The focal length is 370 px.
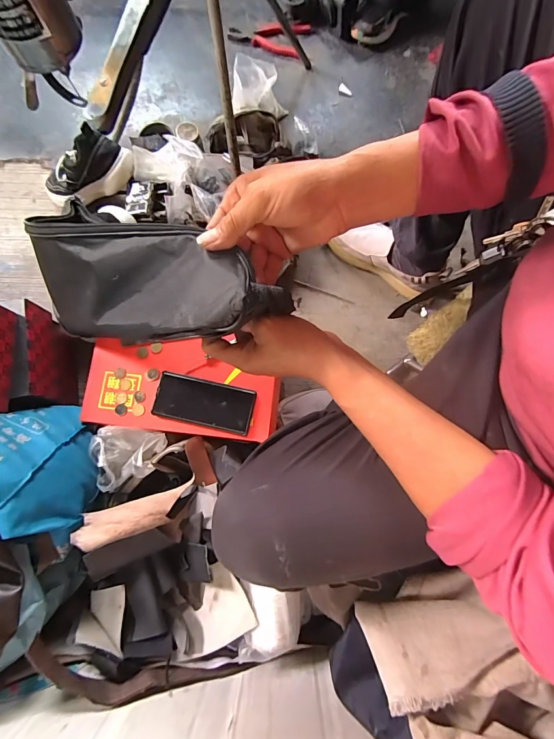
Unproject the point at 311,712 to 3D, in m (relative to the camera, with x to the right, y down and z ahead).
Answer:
(0.042, 0.416, 0.453)

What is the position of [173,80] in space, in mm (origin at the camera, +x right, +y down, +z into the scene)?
(-246, -690, 892)

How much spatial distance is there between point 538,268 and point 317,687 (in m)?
0.57

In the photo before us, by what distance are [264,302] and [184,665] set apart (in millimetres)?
512

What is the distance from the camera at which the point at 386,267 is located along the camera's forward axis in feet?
2.43

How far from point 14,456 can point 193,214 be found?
0.50m

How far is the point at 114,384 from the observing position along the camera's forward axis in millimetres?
630

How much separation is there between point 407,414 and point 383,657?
239 mm

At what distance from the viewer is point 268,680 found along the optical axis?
0.50 metres

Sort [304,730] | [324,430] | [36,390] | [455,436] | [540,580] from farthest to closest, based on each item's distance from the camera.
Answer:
[36,390] → [304,730] → [324,430] → [455,436] → [540,580]

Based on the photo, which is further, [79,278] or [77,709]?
[77,709]

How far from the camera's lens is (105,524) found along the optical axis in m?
0.51

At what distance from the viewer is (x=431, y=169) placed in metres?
0.29

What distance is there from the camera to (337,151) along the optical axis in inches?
33.55

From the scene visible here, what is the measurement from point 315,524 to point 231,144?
59.0 centimetres

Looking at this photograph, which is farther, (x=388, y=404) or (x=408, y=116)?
(x=408, y=116)

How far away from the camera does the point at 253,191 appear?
29.2 centimetres

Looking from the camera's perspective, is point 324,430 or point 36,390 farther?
point 36,390

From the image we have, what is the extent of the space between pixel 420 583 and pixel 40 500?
471 mm

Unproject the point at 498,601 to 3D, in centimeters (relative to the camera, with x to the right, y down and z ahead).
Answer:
(15.5, 16.3, 26.2)

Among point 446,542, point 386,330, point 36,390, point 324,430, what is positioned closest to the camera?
point 446,542

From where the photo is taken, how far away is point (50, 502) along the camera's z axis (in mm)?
498

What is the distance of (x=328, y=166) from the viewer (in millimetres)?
293
